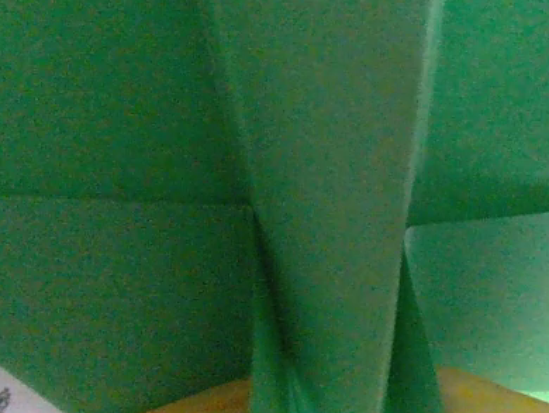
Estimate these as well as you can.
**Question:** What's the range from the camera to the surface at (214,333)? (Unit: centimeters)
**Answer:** It's 9.7 centimeters away.

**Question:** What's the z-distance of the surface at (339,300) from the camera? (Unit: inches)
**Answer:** 3.1 inches from the camera.

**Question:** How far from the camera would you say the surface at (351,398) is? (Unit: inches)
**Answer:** Looks like 3.3 inches.

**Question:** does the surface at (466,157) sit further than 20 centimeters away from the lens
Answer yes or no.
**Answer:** No.

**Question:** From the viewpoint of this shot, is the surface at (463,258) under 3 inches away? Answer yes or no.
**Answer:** No.

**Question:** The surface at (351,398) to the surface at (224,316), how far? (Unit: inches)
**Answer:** Roughly 1.0 inches.

